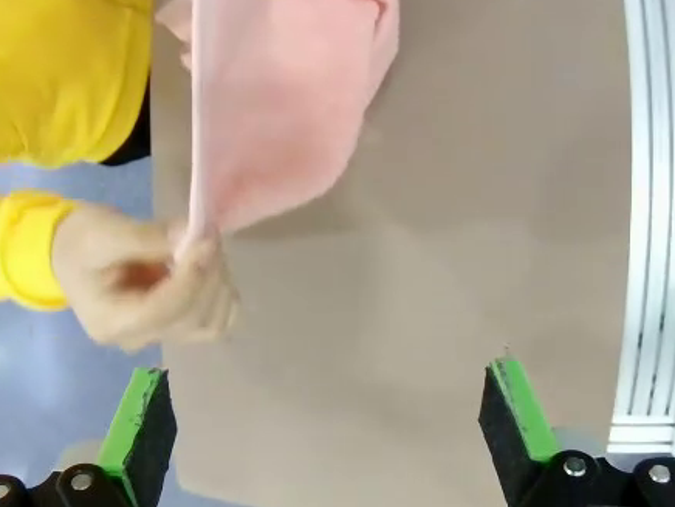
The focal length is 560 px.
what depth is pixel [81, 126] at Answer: Roughly 66.0 cm
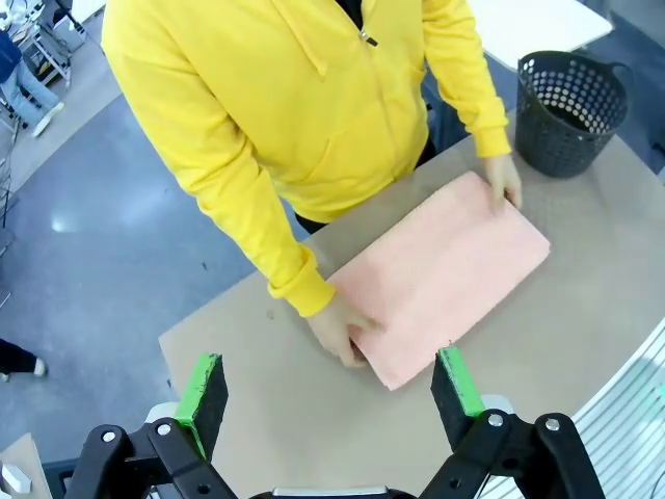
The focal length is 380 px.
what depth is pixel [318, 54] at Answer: Roughly 44.7 cm
